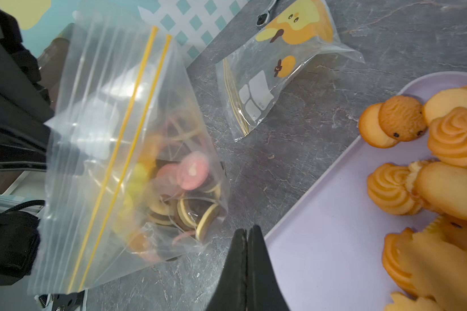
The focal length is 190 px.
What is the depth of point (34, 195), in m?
0.40
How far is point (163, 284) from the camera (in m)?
0.25
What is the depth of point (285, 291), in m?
0.18
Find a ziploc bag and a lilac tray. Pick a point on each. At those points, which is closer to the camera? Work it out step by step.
Ziploc bag: at (258, 70), depth ≈ 29.3 cm
Lilac tray: at (326, 240), depth ≈ 18.1 cm
Depths: 18.1 < 29.3
Closer: lilac tray
